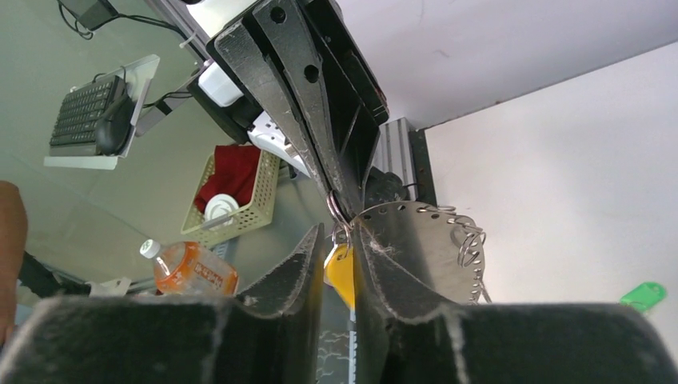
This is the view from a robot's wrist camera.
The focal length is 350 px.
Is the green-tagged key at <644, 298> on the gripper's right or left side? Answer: right
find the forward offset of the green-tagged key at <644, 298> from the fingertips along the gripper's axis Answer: 6.9 cm
